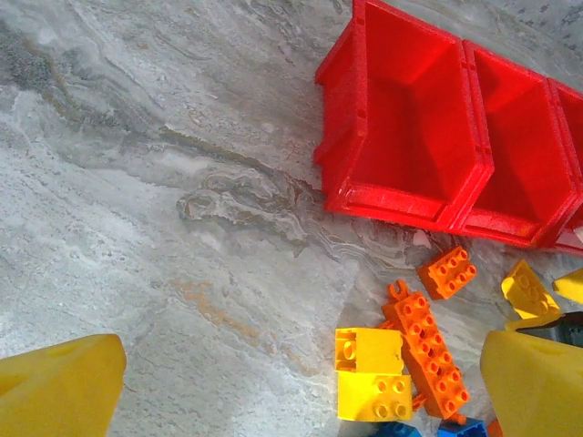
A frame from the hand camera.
**In standard image coordinates, where y grows downward, which of the yellow brick near (365, 350) or the orange brick near (444, 277) has the larger y value?
A. the yellow brick
B. the orange brick**
A.

**If the camera were rotated 180 degrees about its viewing axis, would the orange brick near (444, 277) appear to the left of the gripper?
A. no
B. yes**
B.

**Treated as a south-up map, would the orange brick near (444, 277) lie to the south of the yellow brick near (365, 350)?
A. no
B. yes**
B.

**If a curtain were drawn across the photo starting from the right edge, would the orange brick near (444, 277) be hidden before the centre is?
A. no
B. yes**
B.

